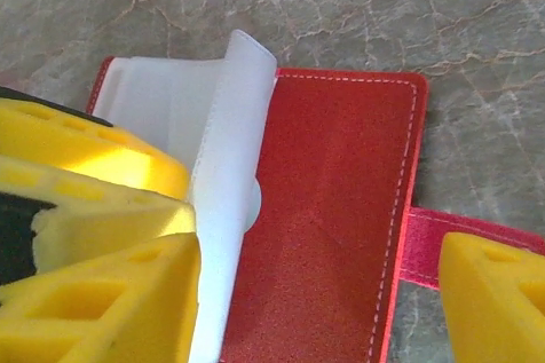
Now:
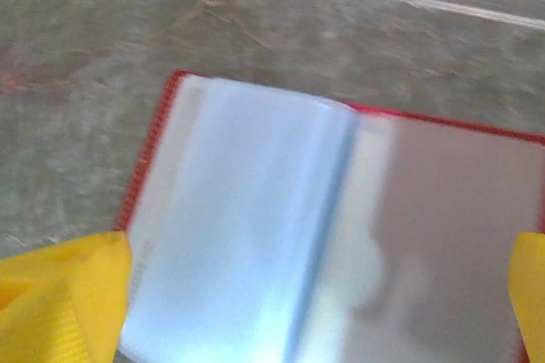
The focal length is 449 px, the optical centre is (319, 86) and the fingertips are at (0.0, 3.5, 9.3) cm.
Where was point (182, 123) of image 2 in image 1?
[107, 99]
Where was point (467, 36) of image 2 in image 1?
out of view
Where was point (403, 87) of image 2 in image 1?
[287, 49]
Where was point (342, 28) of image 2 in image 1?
[242, 5]
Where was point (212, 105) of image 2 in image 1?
[126, 81]
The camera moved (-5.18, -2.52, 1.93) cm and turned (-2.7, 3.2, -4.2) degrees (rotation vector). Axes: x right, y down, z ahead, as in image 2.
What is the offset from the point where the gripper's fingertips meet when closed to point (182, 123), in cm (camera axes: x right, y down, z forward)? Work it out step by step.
Match in image 1: (107, 99)
Lens distortion: small
Without the rotation = (107, 99) rotated by (2.7, -3.2, 4.2) degrees = (76, 61)
Parallax in x = 76 − 182 = -106 px
Pixels from centre = 76 − 319 = -243 px
Depth = (focal length × move right − pixels from centre × move ahead) ÷ parallax = (449 × (-5.18) − (-243) × 1.93) ÷ (-106) = (-2325.82 − (-468.99)) ÷ (-106) = -1856.83 ÷ (-106) = 17.5 cm
Right of the camera = (x − centre x) × depth ÷ focal length = (182 − 319) × 17.5 ÷ 449 = -5.3 cm
Down from the camera = (y − centre y) × depth ÷ focal length = (123 − 86) × 17.5 ÷ 449 = 1.4 cm
From the fingertips = (right, down, depth) − fingertips = (-5.3, 1.4, 17.5) − (0.0, 3.5, 9.3) = (-5.3, -2.1, 8.2) cm
Is that point where the fingertips would close? no
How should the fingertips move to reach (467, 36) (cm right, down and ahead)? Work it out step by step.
Match in image 1: out of view, so can't triangulate
Estimated depth ≈ 15.7 cm
Right of the camera = (x − centre x) × depth ÷ focal length = (467 − 319) × 15.7 ÷ 449 = 5.2 cm
Down from the camera = (y − centre y) × depth ÷ focal length = (36 − 86) × 15.7 ÷ 449 = -1.7 cm
From the fingertips = (right, down, depth) − fingertips = (5.2, -1.7, 15.7) − (0.0, 3.5, 9.3) = (5.2, -5.2, 6.4) cm
Is that point where the fingertips would close? no
